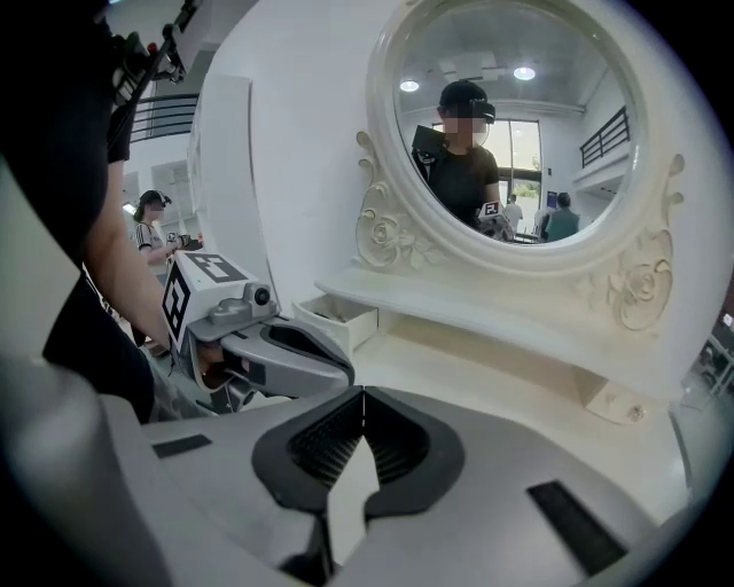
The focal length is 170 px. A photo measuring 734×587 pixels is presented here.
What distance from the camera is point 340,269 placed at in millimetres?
567

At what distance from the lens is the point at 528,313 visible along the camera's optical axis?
247 millimetres

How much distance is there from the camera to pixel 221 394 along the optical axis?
4.71 inches

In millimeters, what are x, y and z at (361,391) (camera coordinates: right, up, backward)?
(-3, -59, -104)

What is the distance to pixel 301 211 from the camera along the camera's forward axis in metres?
0.577

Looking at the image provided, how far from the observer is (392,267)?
0.393 metres

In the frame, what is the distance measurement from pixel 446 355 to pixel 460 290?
5.07 inches

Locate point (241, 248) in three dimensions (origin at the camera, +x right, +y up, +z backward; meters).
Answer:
(-0.643, 0.264, -0.758)

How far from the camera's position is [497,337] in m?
0.197

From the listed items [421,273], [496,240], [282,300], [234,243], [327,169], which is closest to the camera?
[496,240]

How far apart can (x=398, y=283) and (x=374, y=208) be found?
17.8cm

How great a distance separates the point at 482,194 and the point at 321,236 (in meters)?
0.479

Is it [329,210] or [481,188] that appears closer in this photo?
[481,188]

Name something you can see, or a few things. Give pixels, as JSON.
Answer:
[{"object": "drawer", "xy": [335, 320]}]

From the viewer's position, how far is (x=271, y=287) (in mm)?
951

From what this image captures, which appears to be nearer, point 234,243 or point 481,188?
point 481,188

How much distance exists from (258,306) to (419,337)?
29.0 cm

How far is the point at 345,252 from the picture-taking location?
52.2cm
